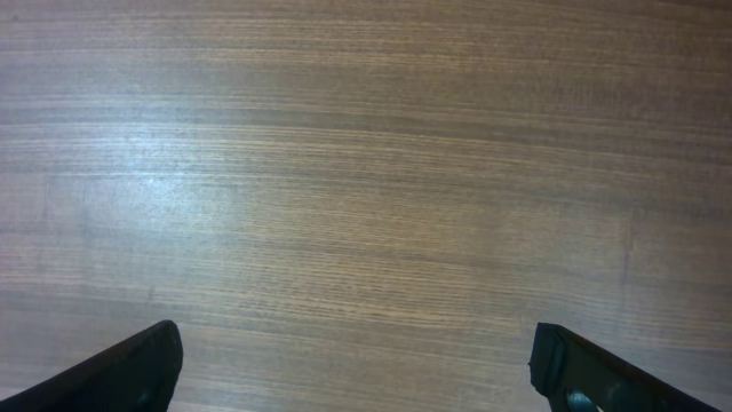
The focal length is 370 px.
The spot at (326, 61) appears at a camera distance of 30.8 centimeters.
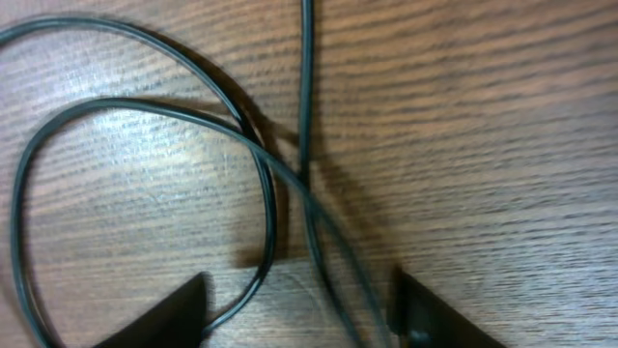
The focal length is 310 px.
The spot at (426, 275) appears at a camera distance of 9.6 centimeters.
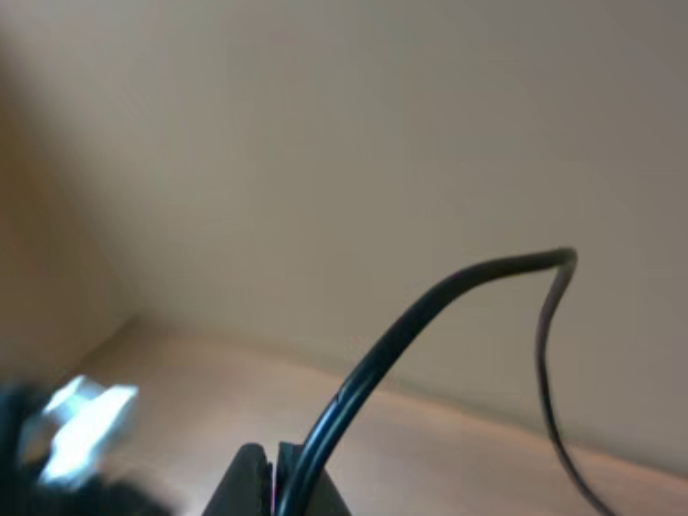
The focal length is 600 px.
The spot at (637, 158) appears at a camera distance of 52.2 centimeters.
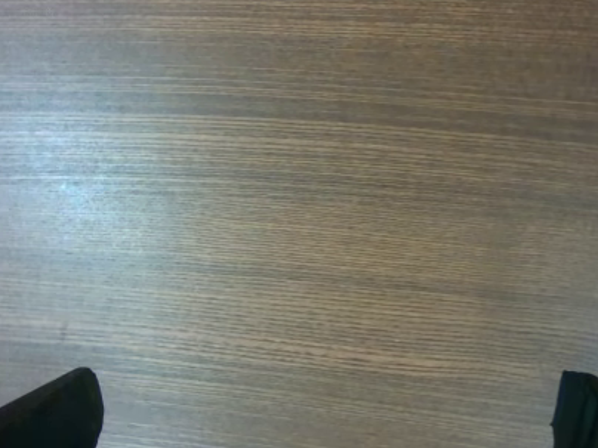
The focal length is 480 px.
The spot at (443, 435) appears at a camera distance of 28.5 centimeters.
